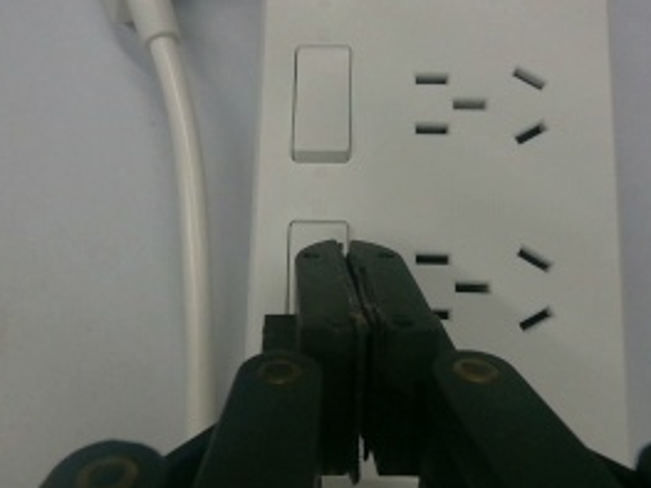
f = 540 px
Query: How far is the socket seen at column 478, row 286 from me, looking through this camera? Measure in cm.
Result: Its depth is about 12.6 centimeters.
